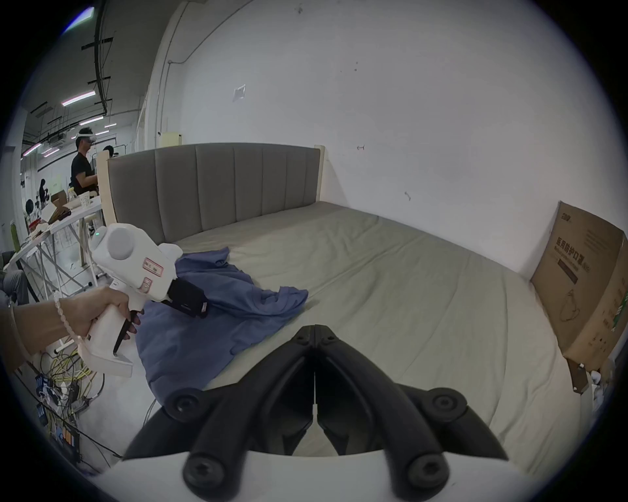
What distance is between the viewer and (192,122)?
83.42 inches

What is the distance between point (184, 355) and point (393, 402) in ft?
1.096

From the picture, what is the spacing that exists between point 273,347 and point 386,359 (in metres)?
0.199

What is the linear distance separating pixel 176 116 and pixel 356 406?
4.777 metres

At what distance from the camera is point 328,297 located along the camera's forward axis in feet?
1.369

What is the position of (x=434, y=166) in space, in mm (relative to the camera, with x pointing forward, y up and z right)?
(782, 451, 638)

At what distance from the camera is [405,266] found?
569 mm

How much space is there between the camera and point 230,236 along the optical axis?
25.73 inches

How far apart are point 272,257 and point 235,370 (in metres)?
0.355

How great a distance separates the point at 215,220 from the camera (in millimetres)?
696

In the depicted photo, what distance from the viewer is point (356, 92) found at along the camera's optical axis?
844 mm

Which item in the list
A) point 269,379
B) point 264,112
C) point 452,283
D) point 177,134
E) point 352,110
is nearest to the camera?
point 269,379

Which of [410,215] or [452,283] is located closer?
[452,283]

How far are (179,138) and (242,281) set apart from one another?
13.160 feet

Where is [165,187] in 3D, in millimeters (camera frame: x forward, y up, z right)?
(481, 219, -509)

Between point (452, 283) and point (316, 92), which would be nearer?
point (452, 283)

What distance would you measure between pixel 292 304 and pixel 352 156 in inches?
39.92

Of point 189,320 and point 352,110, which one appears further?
point 352,110

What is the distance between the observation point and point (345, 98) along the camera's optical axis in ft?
2.953

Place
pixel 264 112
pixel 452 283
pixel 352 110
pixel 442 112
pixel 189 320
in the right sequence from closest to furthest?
pixel 189 320 → pixel 452 283 → pixel 442 112 → pixel 352 110 → pixel 264 112

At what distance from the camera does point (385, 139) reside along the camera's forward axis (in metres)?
0.884

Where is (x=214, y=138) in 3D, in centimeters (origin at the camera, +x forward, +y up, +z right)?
(186.3, 143.8, -126.4)

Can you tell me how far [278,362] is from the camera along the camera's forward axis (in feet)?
0.232
